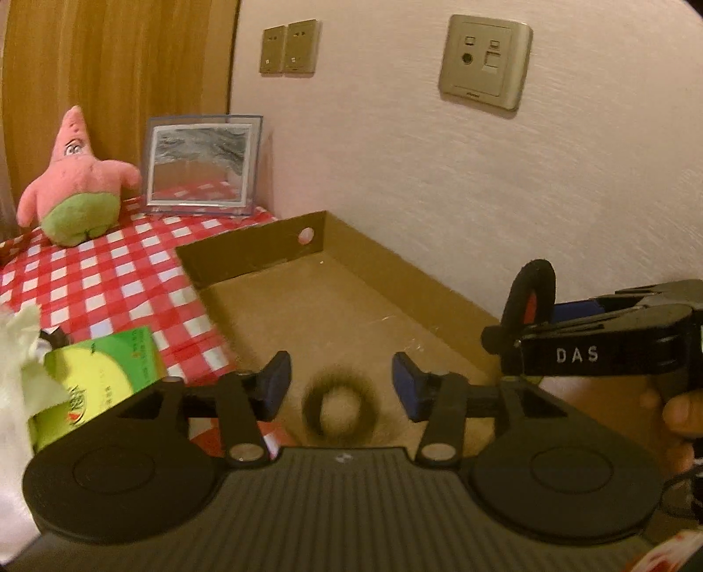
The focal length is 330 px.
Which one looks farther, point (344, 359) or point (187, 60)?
point (187, 60)

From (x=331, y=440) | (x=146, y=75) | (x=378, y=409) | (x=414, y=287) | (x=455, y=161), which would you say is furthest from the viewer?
(x=146, y=75)

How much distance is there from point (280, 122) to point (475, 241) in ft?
1.235

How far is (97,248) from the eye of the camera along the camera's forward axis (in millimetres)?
410

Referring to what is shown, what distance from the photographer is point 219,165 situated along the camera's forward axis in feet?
1.640

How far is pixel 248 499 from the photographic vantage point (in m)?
0.045

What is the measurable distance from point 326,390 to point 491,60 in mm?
326

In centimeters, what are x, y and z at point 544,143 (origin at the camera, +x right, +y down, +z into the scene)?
(16.6, -11.2, 21.6)

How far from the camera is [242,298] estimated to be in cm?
35.9

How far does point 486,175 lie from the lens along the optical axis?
0.880 ft

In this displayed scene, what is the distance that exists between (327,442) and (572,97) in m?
0.335

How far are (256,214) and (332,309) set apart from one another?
0.278 m

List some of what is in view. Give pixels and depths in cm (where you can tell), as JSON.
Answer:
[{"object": "green tissue pack", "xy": [97, 387], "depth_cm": 14.7}, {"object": "dark braided hair tie", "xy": [311, 412]}, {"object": "red-checked tablecloth", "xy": [110, 282], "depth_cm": 35.3}, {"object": "pink starfish plush", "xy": [75, 185], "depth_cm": 36.2}, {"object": "open cardboard box", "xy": [308, 317], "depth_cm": 35.0}, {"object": "framed mirror", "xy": [202, 167]}]

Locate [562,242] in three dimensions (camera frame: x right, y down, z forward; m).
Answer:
(0.185, -0.031, 0.229)

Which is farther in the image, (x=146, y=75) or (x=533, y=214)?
(x=146, y=75)

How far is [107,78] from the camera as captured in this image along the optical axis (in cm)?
40.3

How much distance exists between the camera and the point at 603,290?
208mm

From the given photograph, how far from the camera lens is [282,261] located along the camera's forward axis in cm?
43.0
